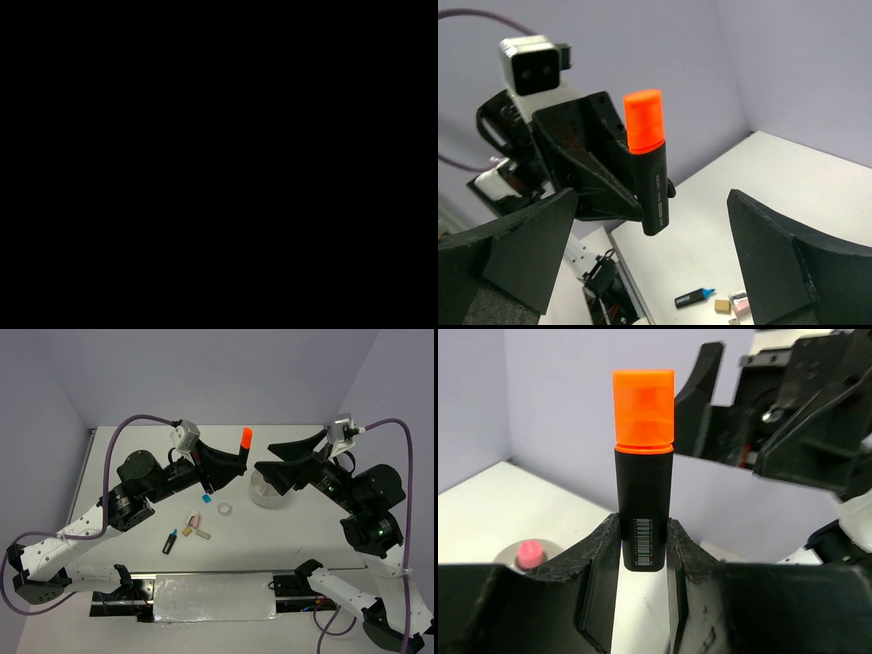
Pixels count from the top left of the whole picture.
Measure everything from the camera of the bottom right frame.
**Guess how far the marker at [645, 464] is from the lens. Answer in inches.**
about 4.8 inches

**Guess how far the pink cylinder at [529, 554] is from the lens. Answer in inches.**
about 18.8 inches

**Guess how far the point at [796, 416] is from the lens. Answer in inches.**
about 5.6 inches

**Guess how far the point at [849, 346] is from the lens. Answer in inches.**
about 5.9 inches

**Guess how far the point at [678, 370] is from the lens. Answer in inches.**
about 23.7 inches

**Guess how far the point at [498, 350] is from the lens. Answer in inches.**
about 27.3 inches

